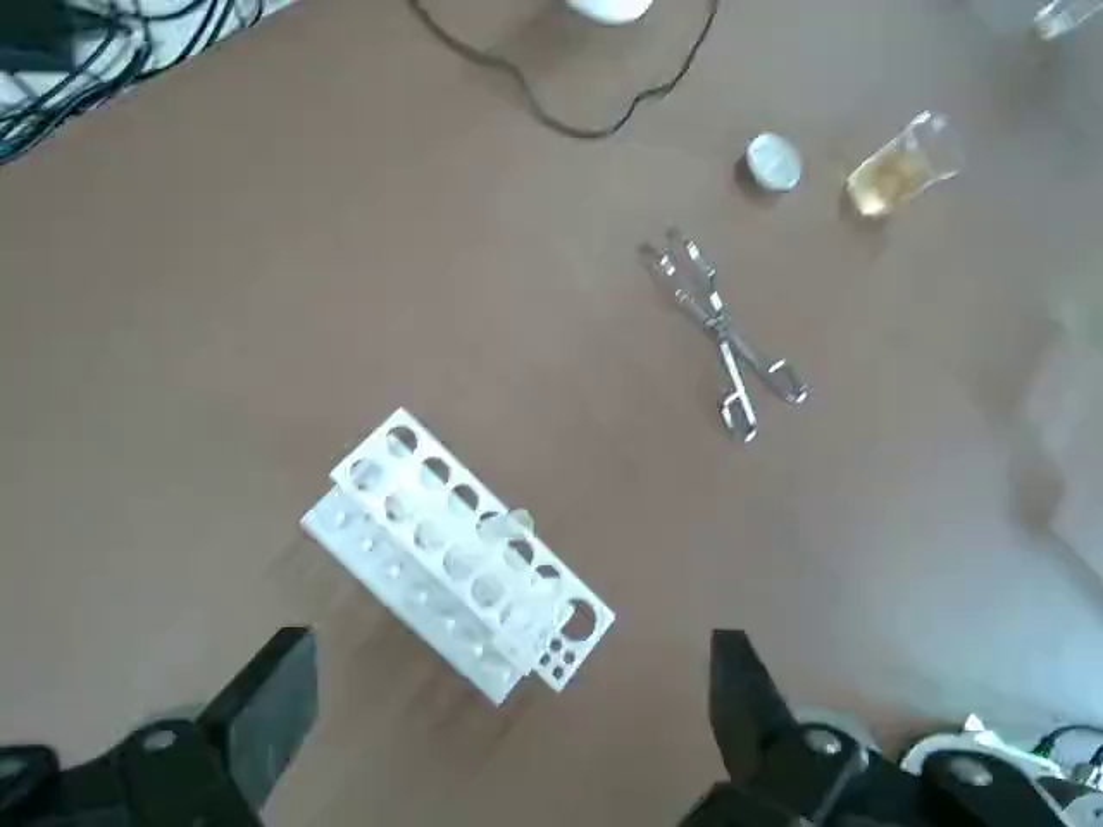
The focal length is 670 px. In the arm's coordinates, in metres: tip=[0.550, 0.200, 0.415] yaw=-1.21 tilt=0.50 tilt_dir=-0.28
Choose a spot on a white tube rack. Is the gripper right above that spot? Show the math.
White tube rack: at (455, 576)
Going straight down, the gripper lands at: (391, 615)
Error right in the picture ≈ 0.035 m
Error up in the picture ≈ 0.027 m
Picture right, in the arm's axes = (cos(yaw), sin(yaw)) = (cos(-1.21), sin(-1.21)) = (0.353, -0.936)
Picture up, in the arm's axes = (-sin(yaw), cos(yaw)) = (0.936, 0.353)
Move = error right × picture right + error up × picture up = 0.035 × (0.353, -0.936) + 0.027 × (0.936, 0.353) = (0.038, -0.023) m
Target = tip + move = (0.550, 0.200) + (0.038, -0.023) = (0.588, 0.177) m
Length of the move = √(0.038² + (-0.023)²) = 0.044 m
Lined up (within 0.02 m)? 0.044 ≥ 0.02, so no
